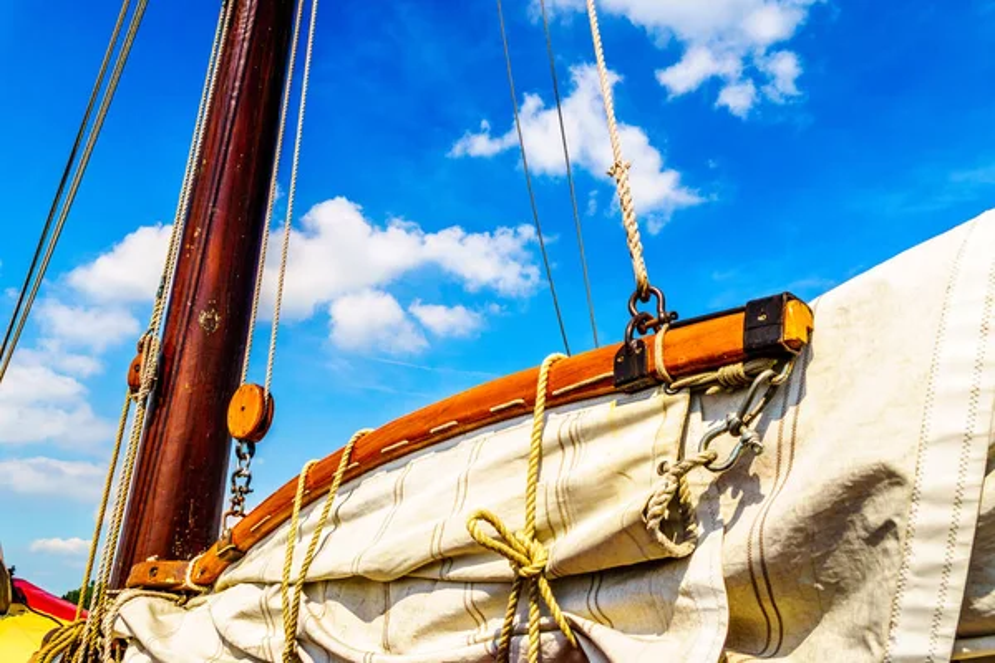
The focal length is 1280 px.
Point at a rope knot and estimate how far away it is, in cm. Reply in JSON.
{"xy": [524, 574], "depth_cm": 302.3}
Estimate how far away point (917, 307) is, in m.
2.760
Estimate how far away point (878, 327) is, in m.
2.809
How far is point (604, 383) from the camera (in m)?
3.169
